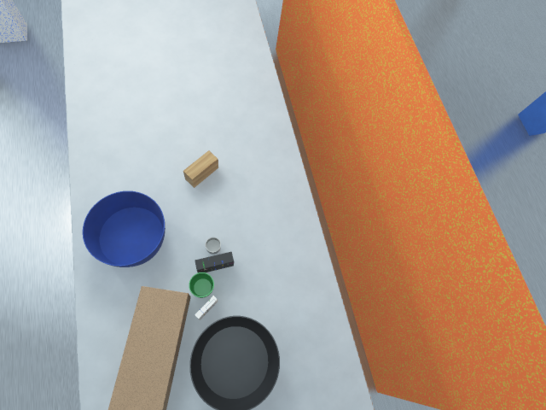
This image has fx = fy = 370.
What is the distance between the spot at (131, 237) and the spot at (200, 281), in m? 0.188m
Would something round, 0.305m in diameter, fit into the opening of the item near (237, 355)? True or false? false
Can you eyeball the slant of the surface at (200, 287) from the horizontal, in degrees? 1 degree
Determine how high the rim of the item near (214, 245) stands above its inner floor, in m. 0.014m
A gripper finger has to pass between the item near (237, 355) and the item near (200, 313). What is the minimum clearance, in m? 0.029m
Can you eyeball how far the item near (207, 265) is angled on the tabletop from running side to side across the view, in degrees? 15 degrees
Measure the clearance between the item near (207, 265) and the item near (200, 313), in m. 0.059m
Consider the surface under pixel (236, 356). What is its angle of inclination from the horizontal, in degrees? 0 degrees
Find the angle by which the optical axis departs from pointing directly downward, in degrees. 23 degrees
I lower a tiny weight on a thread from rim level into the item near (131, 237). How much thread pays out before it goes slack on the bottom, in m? 0.065m
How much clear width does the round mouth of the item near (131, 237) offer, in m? 0.163m
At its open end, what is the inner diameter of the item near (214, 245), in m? 0.032m
